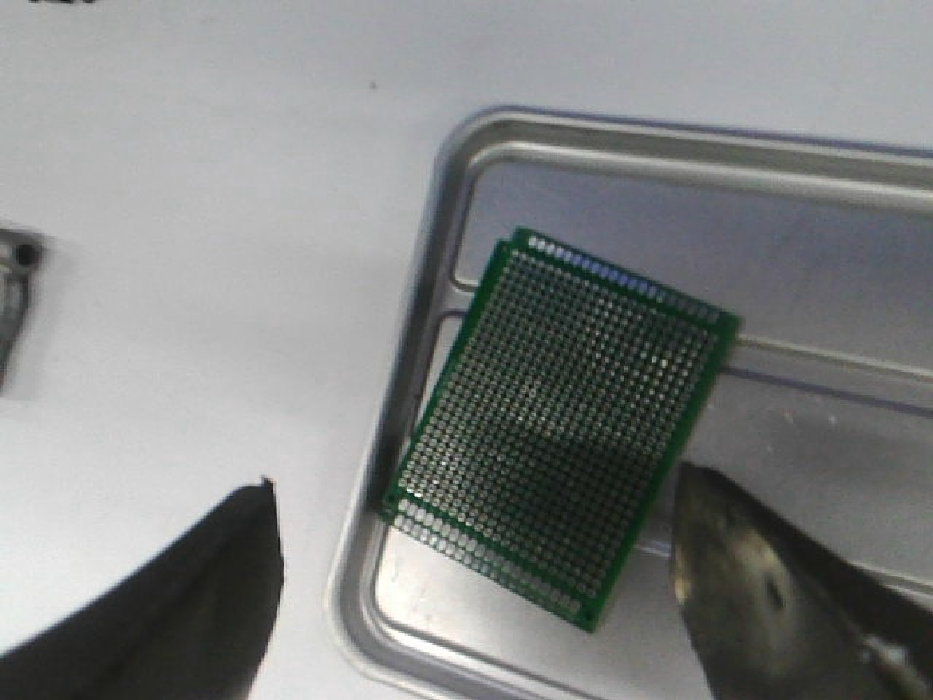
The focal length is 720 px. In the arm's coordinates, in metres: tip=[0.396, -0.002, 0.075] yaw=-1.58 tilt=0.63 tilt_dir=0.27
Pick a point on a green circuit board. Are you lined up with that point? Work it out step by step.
Green circuit board: at (561, 416)
Going straight down, the gripper lands at: (530, 524)
Offset right in the picture ≈ 0.009 m
Offset up in the picture ≈ 0.027 m
Picture right, in the arm's axes = (cos(yaw), sin(yaw)) = (cos(-1.58), sin(-1.58)) = (-0.009, -1.000)
Picture up, in the arm's axes = (-sin(yaw), cos(yaw)) = (1.000, -0.009)
Move = offset right · picture right + offset up · picture up = 0.009 · (-0.009, -1.000) + 0.027 · (1.000, -0.009) = (0.027, -0.009) m
New position = tip + move = (0.396, -0.002) + (0.027, -0.009) = (0.423, -0.011) m
Distance to move = √(0.027² + (-0.009)²) = 0.028 m
Lined up (within 0.02 m)? 0.028 ≥ 0.02, so no
